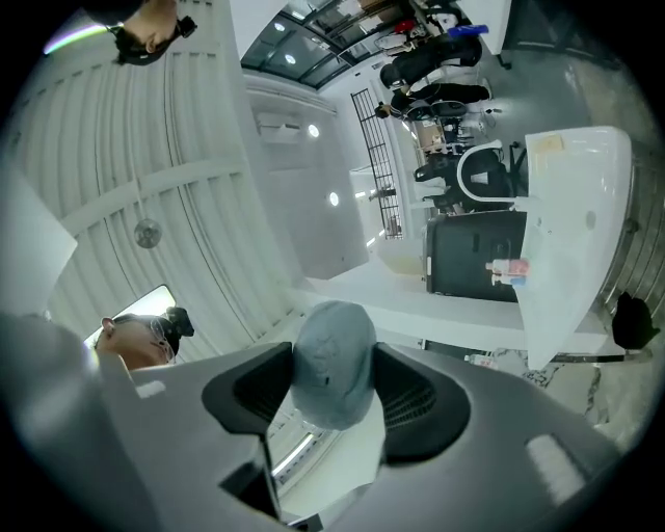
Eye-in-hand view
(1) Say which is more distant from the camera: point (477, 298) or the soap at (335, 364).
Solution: point (477, 298)
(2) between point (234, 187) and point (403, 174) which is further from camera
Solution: point (403, 174)
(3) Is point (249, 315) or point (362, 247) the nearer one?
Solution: point (249, 315)
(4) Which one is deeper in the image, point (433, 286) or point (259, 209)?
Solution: point (259, 209)
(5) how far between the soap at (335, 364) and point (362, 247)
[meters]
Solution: 7.04 metres
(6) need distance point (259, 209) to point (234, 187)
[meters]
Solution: 0.39 metres
